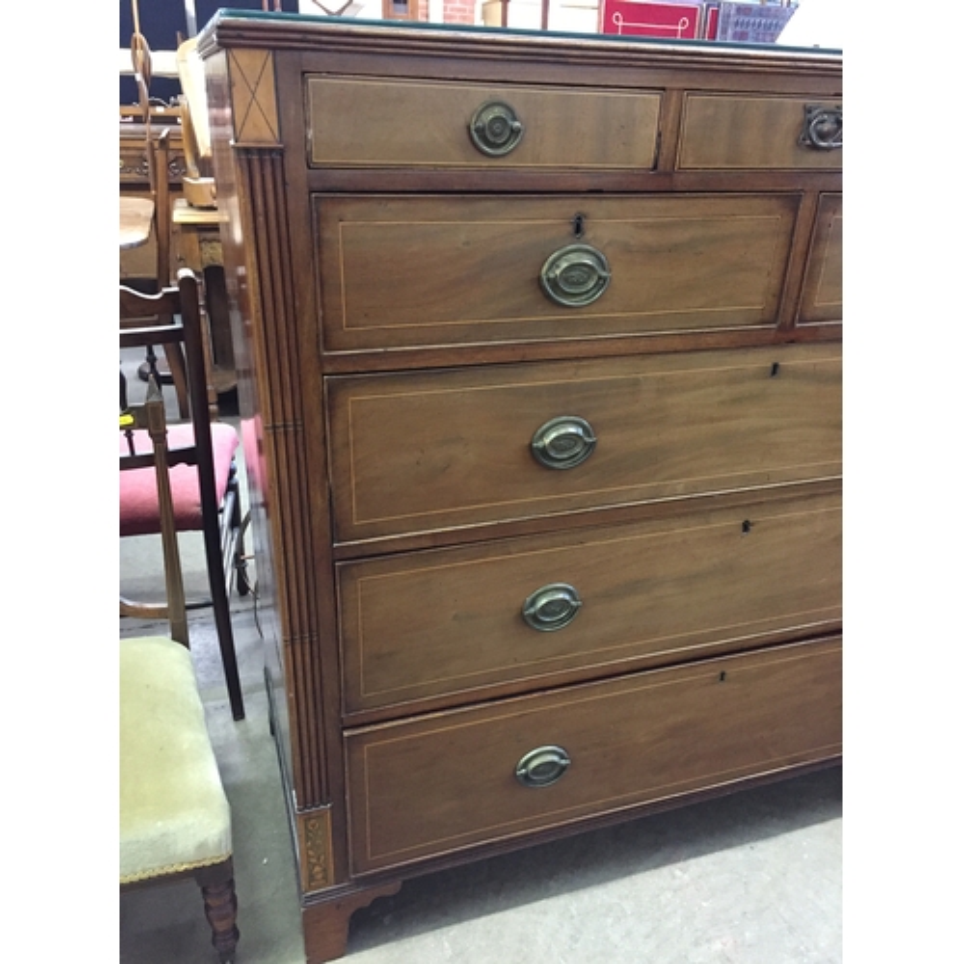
Query: Need depth of the cream upholstered seat near <166, 766> from the camera. Use a full sentence.
Result: In this image, the depth of the cream upholstered seat near <166, 766> is roughly 5.9 ft.
Query: How far does the camera sit from the drawer front near <569, 423>? Use a full sentence.
Result: From the look of it, the drawer front near <569, 423> is 5.8 ft from the camera.
Query: What's the camera's distance to the carved corner block near <253, 97>? Use a full sentence.
Result: The carved corner block near <253, 97> sits 5.0 ft from the camera.
Query: Give me the range from the camera to the wooden chair near <186, 463>. Use a full sentence.
Result: The wooden chair near <186, 463> sits 7.1 ft from the camera.
Query: Distance between the black chair leg near <222, 619> and the drawer front near <569, 423> please
Use a full sentence.
Result: The actual distance between the black chair leg near <222, 619> and the drawer front near <569, 423> is close to 3.1 ft.
Query: Would the surface at <560, 641> be more than 12 ft from the camera in this shot?
Result: nope
